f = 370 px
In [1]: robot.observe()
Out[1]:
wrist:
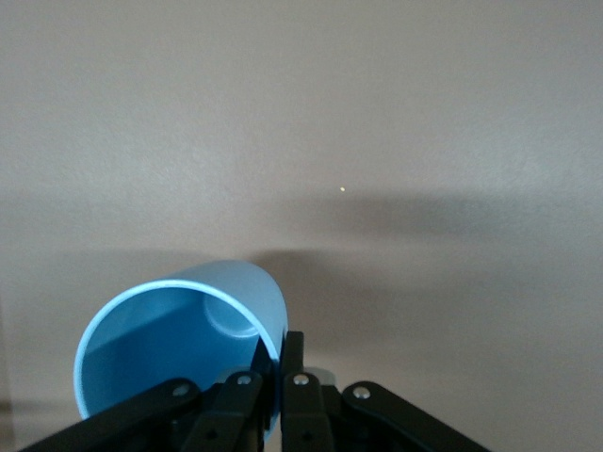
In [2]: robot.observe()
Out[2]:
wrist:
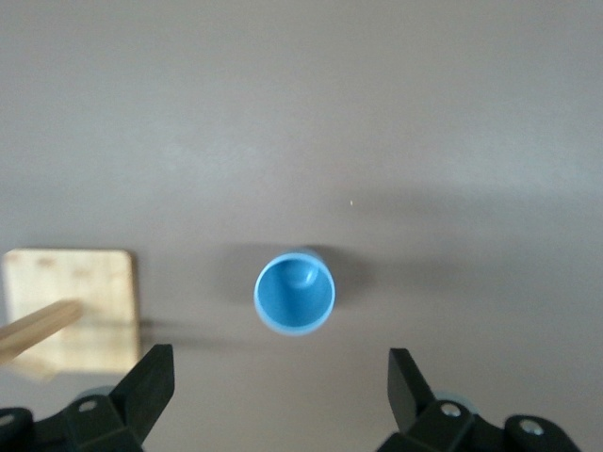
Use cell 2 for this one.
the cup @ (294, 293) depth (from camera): 44.3 cm
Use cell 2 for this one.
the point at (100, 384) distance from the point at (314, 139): 42.2 cm
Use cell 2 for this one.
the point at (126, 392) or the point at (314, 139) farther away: The point at (314, 139)
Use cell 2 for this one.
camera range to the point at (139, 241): 45.2 cm
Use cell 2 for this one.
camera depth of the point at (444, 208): 44.1 cm
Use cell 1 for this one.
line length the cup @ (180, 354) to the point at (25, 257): 15.4 cm
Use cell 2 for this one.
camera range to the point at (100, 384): 47.9 cm
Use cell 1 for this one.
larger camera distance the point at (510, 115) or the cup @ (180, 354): The point at (510, 115)
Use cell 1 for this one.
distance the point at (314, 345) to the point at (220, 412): 17.5 cm
